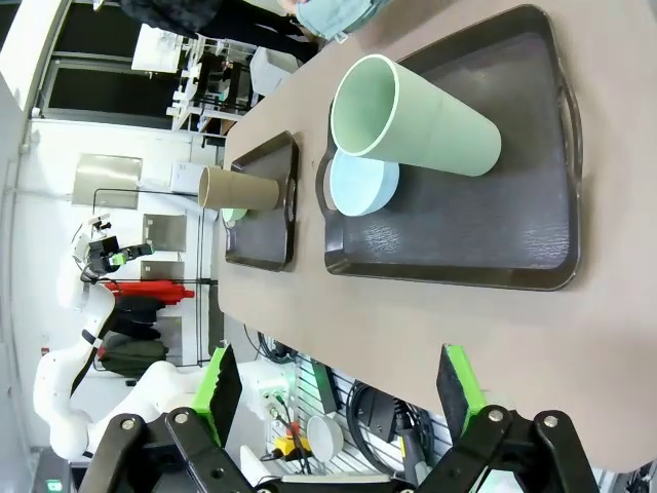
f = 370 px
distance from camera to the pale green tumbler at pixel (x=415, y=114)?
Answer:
approximately 0.265 m
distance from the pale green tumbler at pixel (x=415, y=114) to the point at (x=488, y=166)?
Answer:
approximately 0.131 m
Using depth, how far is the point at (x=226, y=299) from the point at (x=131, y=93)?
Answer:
approximately 3.821 m
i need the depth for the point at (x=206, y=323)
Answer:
approximately 4.317 m
